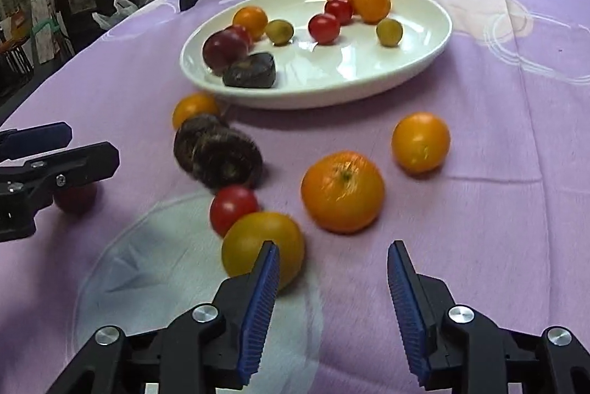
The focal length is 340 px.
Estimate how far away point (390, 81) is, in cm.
22.4
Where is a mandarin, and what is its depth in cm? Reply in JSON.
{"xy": [343, 191], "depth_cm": 16.3}
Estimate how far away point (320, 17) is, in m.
0.302
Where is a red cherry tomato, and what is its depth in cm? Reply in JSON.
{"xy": [233, 209], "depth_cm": 16.9}
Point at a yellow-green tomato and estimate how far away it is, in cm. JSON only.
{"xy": [249, 236], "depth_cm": 14.4}
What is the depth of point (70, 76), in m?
0.373
